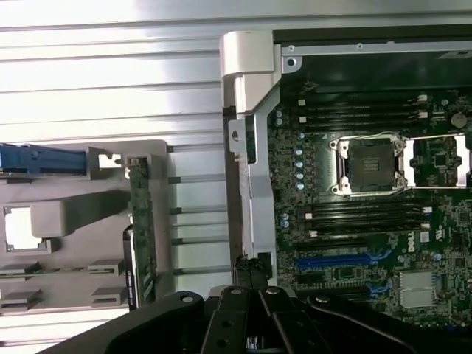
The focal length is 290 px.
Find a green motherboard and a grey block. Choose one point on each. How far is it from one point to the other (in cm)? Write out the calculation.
Green motherboard: pixel (369, 167), depth ≈ 35.9 cm
Grey block: pixel (56, 217), depth ≈ 22.6 cm
Gap in the image plane ≈ 31.1 cm
Depth gap = 35.9 − 22.6 = 13.3 cm
Straight-line distance = √(gap in the image plane² + depth gap²) = √(31.1² + 13.3²) = 33.8 cm
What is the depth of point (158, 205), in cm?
36.9
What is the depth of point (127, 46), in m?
0.367
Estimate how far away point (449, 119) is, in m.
0.360
